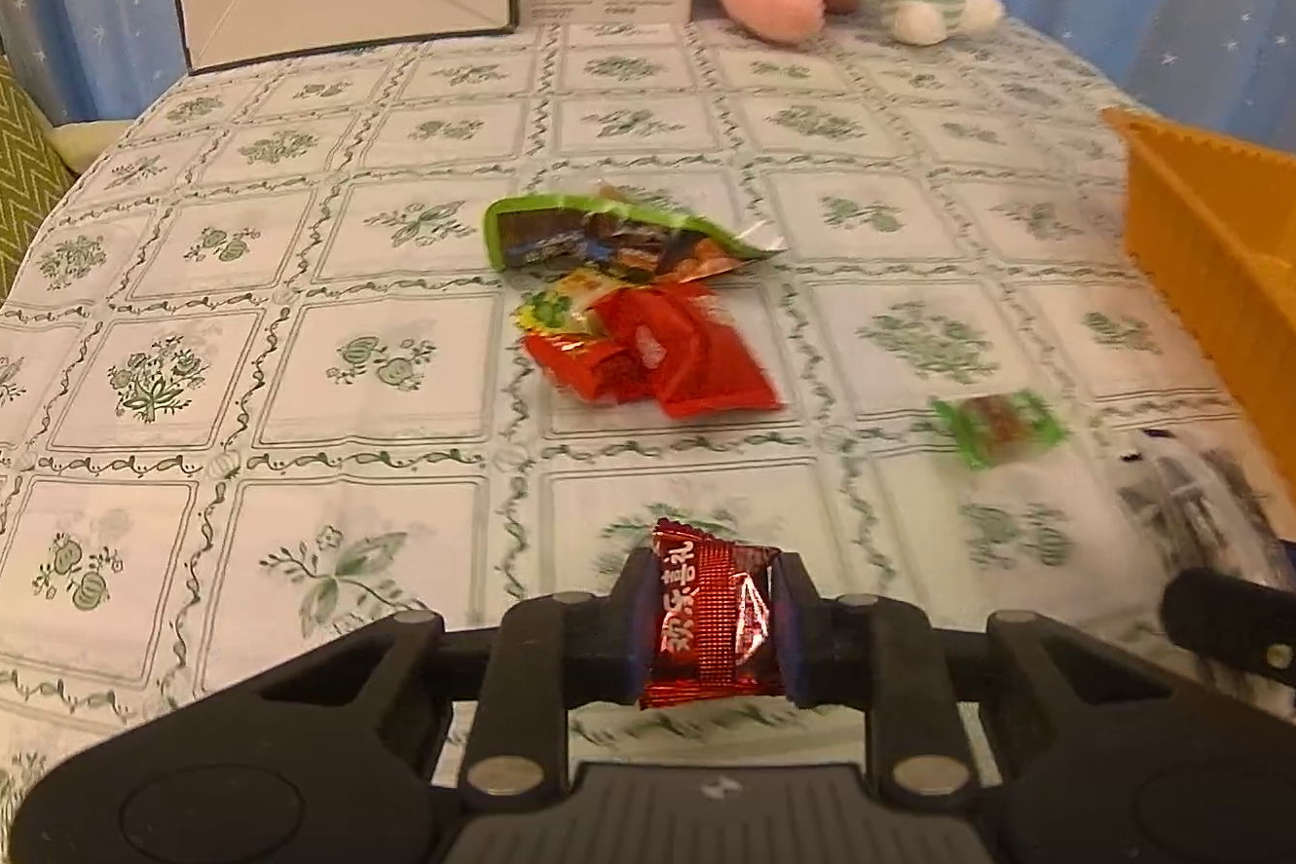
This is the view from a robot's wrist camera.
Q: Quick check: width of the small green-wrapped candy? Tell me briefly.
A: For the small green-wrapped candy, the width is 0.023 m.
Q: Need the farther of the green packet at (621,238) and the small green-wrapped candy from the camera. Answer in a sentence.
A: For the green packet at (621,238) versus the small green-wrapped candy, the deeper object is the green packet.
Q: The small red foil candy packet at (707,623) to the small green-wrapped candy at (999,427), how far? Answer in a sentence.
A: The real-world distance between the small red foil candy packet at (707,623) and the small green-wrapped candy is approximately 0.137 m.
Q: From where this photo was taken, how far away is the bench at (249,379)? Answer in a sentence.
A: Looking through the camera, the bench is about 0.225 m away.
